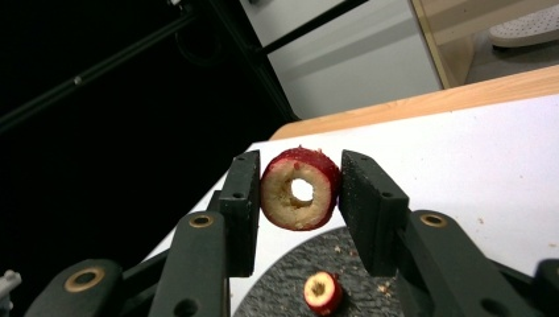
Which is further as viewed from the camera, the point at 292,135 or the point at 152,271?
the point at 292,135

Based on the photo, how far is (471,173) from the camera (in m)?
0.26

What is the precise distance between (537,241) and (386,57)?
4.841 ft

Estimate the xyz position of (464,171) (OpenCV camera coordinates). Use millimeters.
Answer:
(171, 12, 261)

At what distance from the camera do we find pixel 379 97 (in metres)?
1.64

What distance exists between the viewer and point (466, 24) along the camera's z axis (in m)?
1.26

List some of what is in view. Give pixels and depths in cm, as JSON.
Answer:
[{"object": "plate", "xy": [277, 284], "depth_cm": 25.6}]

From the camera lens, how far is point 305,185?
39.5 centimetres

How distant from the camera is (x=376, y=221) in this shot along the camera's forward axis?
0.07m

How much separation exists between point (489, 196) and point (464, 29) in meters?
1.39

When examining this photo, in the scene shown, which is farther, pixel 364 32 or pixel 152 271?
pixel 364 32

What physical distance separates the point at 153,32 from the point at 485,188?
144.5 centimetres

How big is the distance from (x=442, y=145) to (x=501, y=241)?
130mm

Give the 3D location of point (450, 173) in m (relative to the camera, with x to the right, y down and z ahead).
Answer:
(0.162, 0.015, 0.268)

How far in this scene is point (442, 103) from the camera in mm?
396

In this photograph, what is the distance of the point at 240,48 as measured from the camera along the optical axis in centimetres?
148.1

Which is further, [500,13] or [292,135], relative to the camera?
[500,13]

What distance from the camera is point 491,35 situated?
5.276 feet
